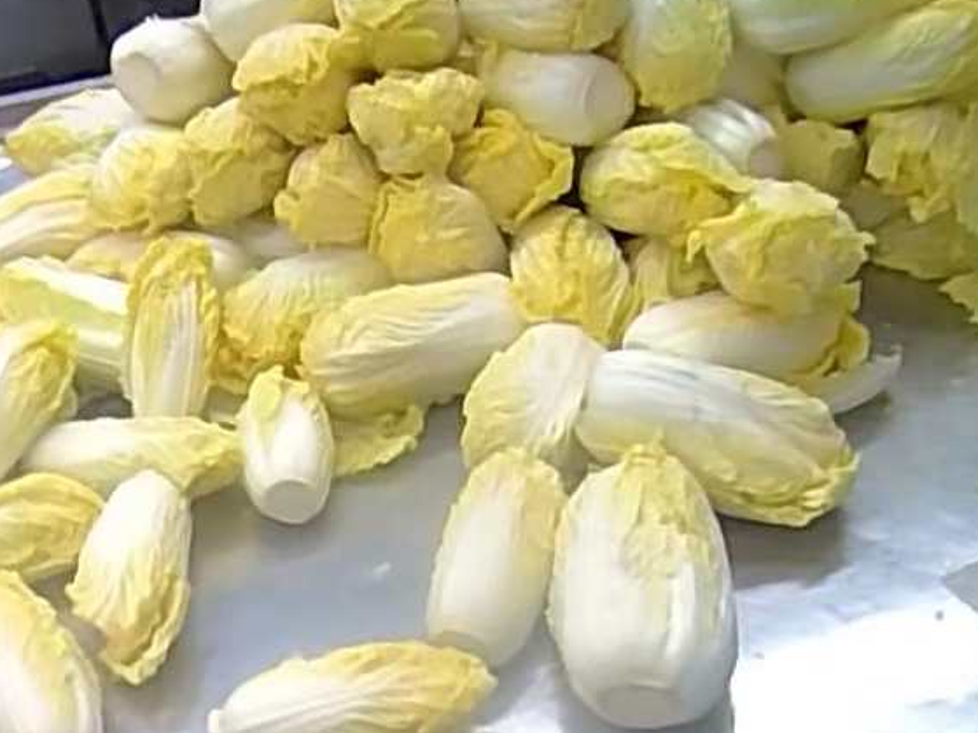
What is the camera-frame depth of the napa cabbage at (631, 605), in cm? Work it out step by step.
Edges: (642, 447), (642, 729)
True size across the line of sight ≈ 13.0 cm
Size in the image = 729 - 447 = 282 px
Focal length ≈ 1220 px
Depth = focal length × true size / size in the image = 1220 × 13.0 / 282 = 56.2 cm
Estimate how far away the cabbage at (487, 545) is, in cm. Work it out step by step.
Edges: (525, 451), (480, 659)
True size across the line of sight ≈ 10.4 cm
Size in the image = √((525 - 480)² + (659 - 451)²) = 213 px
Depth = focal length × true size / size in the image = 1220 × 10.4 / 213 = 59.6 cm
